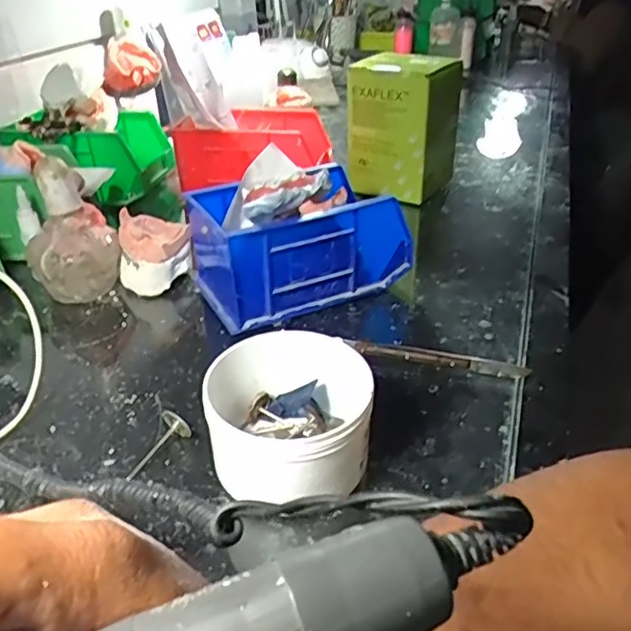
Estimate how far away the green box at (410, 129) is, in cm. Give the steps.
Edge pixels: (406, 54), (405, 203)
Actual size ≈ 17.9 cm
Apparent size = √((406 - 405)² + (203 - 54)²) = 149 px
Focal length ≈ 610 px
Depth = focal length · actual size / apparent size = 610 · 17.9 / 149 = 73.3 cm
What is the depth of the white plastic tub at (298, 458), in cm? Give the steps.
Edge pixels: (282, 329), (282, 503)
Actual size ≈ 10.1 cm
Apparent size = 503 - 329 = 174 px
Depth = focal length · actual size / apparent size = 610 · 10.1 / 174 = 35.4 cm
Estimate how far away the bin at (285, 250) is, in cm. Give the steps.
Edge pixels: (193, 273), (408, 225)
Actual size ≈ 19.2 cm
Apparent size = √((408 - 193)² + (273 - 225)²) = 220 px
Depth = focal length · actual size / apparent size = 610 · 19.2 / 220 = 53.2 cm
